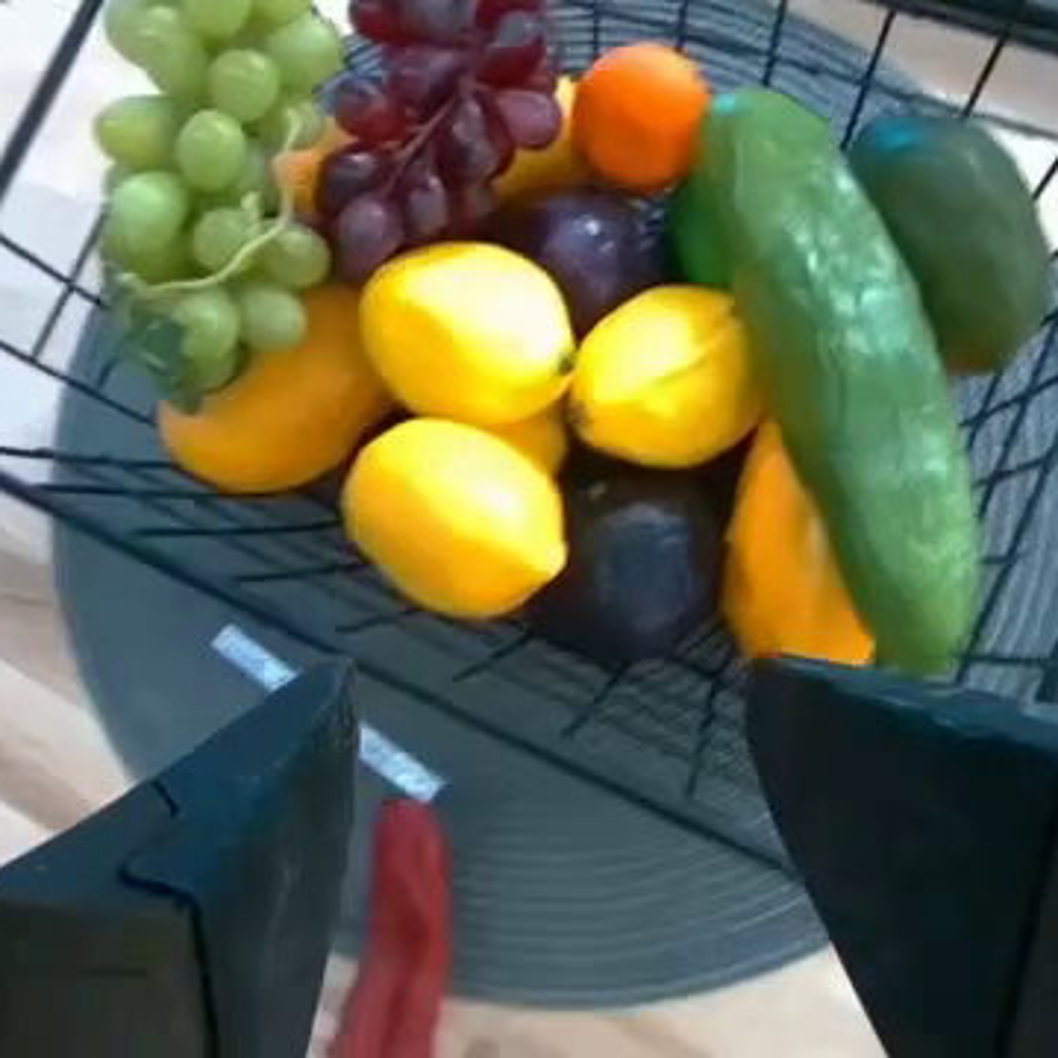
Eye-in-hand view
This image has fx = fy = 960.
[request] In the picture, would the red pepper be moved right or left to get to the green cucumber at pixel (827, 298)?
[reply] Right
[request] To get the green cucumber onto the red pepper, is the required image direction down or up?
[reply] Down
